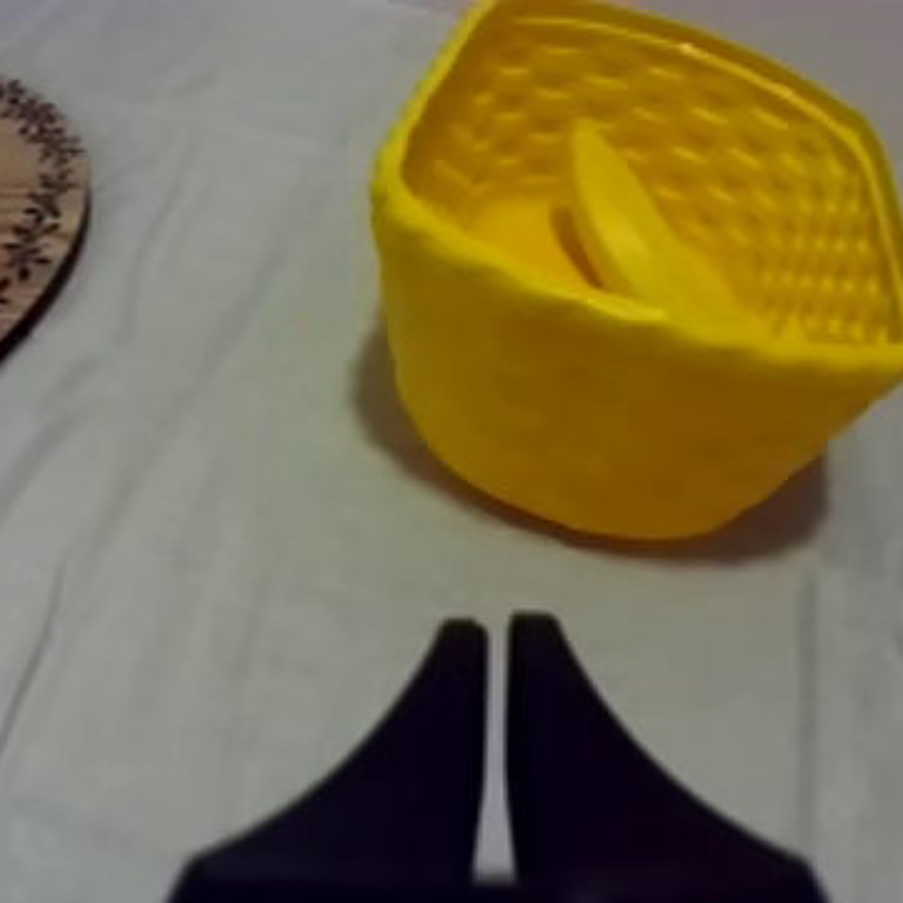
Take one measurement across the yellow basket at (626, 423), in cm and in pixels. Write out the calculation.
True size ≈ 16.1 cm
Edge pixels: (376, 172), (891, 387)
Apparent size = √((891 − 376)² + (387 − 172)²) = 558 px
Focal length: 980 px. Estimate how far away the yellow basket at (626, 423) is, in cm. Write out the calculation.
Distance = focal length × true size / apparent size = 980 × 16.1 / 558 = 28.3 cm
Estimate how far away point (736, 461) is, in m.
0.29
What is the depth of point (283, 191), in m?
0.42
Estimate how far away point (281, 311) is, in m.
0.37
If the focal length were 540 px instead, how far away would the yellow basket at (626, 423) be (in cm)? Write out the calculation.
Distance = focal length × true size / apparent size = 540 × 16.1 / 558 = 15.6 cm
